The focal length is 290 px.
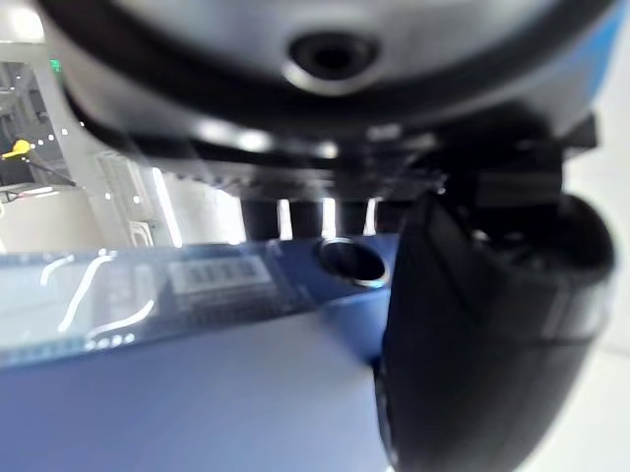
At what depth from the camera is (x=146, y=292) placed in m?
0.062

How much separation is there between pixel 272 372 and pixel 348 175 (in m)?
0.050

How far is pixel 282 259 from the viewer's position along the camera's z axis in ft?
0.266

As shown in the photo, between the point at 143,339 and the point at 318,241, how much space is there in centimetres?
5.1

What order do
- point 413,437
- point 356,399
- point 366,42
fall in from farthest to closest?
point 356,399
point 413,437
point 366,42

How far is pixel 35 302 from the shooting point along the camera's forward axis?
54 mm

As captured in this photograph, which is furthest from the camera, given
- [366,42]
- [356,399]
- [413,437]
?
[356,399]

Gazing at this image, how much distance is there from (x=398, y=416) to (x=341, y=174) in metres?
0.056

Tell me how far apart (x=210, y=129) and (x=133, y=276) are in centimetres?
3.6

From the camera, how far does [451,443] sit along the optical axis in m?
0.060

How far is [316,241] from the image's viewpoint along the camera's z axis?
0.293 ft

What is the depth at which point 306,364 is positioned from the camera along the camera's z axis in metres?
0.076

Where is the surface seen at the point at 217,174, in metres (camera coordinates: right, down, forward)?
(-0.023, -0.017, 0.062)

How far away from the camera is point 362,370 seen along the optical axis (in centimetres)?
8.7

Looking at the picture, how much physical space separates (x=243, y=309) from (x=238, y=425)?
33 mm

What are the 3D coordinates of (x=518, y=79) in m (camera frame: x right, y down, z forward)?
(0.028, -0.026, 0.043)

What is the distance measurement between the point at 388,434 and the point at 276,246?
0.057 m

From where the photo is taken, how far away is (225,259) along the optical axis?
0.077 meters

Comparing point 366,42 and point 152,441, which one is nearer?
point 366,42

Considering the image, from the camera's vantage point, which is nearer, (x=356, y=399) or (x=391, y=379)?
(x=391, y=379)

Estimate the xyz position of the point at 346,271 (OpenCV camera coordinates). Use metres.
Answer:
(0.006, 0.005, 0.091)

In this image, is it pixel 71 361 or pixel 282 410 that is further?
pixel 282 410

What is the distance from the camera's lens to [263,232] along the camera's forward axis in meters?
0.101
